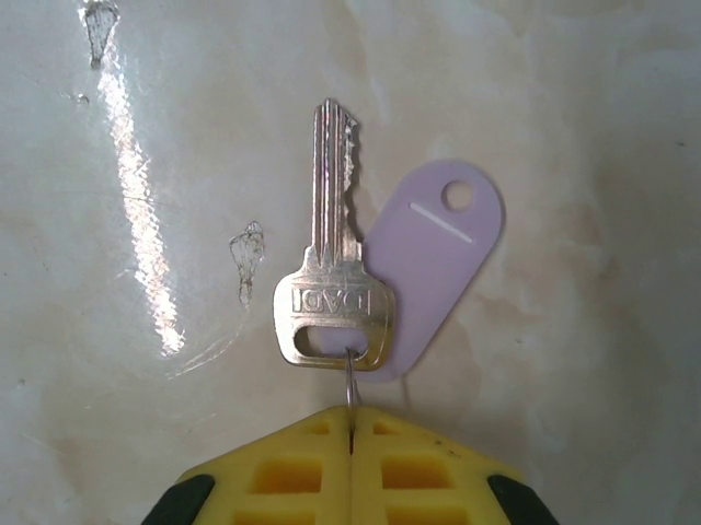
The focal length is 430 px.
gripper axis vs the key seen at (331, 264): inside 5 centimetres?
yes
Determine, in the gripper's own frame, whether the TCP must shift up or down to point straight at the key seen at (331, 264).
up
